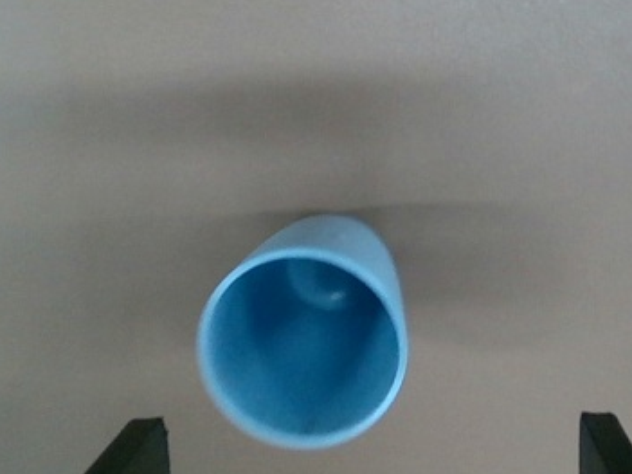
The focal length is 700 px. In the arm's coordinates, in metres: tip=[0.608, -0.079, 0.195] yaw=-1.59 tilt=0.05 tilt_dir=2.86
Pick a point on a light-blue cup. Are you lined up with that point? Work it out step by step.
Light-blue cup: pixel (301, 343)
Where the gripper would land: (392, 288)
Error right in the picture ≈ -0.046 m
Error up in the picture ≈ -0.045 m
Picture right, in the arm's axes = (cos(yaw), sin(yaw)) = (cos(-1.59), sin(-1.59)) = (-0.019, -1.000)
Picture up, in the arm's axes = (-sin(yaw), cos(yaw)) = (1.000, -0.019)
Move = error right × picture right + error up × picture up = -0.046 × (-0.019, -1.000) + (-0.045) × (1.000, -0.019) = (-0.044, 0.047) m
New position = tip + move = (0.608, -0.079) + (-0.044, 0.047) = (0.564, -0.032) m
Length of the move = √((-0.044)² + 0.047²) = 0.064 m
Lined up (within 0.02 m)? 0.064 ≥ 0.02, so no
